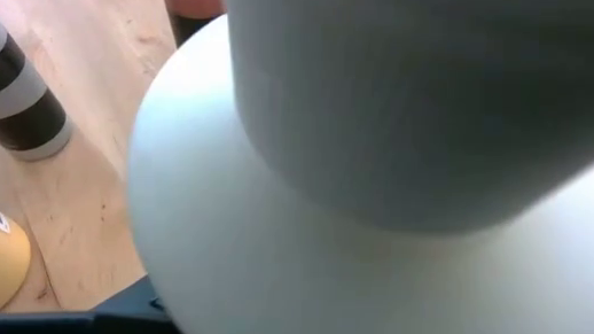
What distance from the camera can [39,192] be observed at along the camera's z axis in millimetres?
174

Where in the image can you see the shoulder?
(225, 245)

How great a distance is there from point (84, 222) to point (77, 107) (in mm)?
71

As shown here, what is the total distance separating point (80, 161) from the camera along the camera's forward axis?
7.23 inches

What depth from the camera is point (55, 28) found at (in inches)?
9.08

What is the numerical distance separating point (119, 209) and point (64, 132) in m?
0.053

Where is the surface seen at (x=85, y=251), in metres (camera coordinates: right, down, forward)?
(-0.095, 0.038, 0.161)

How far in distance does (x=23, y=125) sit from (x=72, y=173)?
0.031 meters

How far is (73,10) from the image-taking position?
23.9 cm

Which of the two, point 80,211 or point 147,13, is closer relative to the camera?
point 80,211

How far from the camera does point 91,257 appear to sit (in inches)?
6.30

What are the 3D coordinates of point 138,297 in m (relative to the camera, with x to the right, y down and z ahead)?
(-0.027, 0.022, 0.061)

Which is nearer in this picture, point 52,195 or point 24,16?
point 52,195

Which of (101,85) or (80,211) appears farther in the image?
(101,85)

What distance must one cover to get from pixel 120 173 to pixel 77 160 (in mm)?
25

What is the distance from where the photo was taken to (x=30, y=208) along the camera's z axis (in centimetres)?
16.9

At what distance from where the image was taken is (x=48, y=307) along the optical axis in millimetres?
149

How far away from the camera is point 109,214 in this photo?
17.1cm
